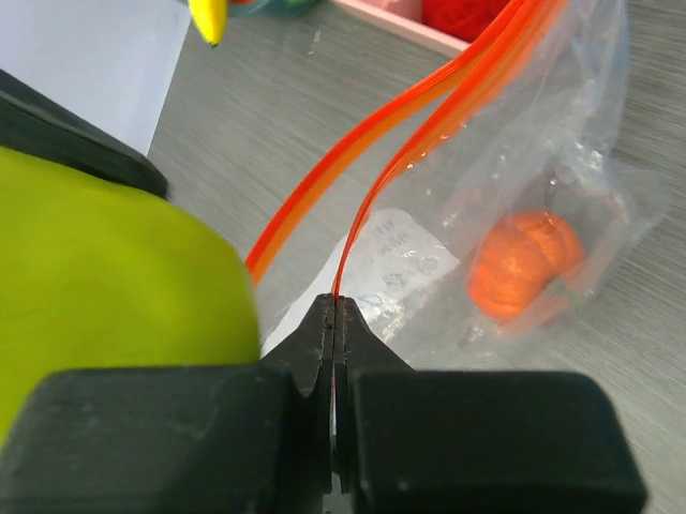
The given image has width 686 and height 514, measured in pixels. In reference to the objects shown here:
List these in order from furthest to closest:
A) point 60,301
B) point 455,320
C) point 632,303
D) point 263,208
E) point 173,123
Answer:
point 173,123
point 263,208
point 455,320
point 632,303
point 60,301

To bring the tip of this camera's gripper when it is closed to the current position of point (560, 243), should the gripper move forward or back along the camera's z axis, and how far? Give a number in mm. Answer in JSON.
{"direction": "forward", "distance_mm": 132}

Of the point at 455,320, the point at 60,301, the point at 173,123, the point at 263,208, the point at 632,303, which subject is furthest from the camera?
the point at 173,123

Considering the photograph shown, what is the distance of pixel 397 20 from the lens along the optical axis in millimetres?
296

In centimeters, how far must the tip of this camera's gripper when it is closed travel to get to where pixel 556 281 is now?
21.0

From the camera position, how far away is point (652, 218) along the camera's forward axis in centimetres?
27.7

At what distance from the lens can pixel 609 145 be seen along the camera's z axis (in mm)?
291

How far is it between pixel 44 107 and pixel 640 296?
332 millimetres

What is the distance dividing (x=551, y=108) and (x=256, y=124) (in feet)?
1.061

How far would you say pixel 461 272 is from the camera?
0.353 metres

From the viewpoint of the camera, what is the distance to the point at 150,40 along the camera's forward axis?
0.620 metres

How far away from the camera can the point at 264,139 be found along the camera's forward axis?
1.617 ft

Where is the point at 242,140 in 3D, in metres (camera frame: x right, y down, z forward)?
(-0.125, -0.143, 0.516)

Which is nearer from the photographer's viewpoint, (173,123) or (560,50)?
(560,50)

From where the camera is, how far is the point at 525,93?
12.80 inches

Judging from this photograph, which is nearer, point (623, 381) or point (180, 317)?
point (180, 317)

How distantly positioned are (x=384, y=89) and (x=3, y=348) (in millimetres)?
388

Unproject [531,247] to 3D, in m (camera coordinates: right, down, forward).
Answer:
(0.127, -0.006, 0.286)

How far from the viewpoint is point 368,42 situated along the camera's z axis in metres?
0.408

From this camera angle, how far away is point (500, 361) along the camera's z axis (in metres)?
0.338

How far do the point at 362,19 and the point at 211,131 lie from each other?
0.251 meters

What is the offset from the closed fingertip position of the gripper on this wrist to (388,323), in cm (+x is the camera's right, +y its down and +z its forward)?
(4.4, 4.5, 24.3)

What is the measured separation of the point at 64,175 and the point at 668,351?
13.27 inches

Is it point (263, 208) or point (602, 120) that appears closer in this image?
point (602, 120)

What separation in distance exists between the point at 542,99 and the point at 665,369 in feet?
0.689

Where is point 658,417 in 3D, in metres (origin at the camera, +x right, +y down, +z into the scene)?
(0.208, 0.106, 0.275)

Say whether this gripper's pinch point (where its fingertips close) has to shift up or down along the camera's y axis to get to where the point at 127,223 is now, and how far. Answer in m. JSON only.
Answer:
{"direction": "up", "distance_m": 0.024}
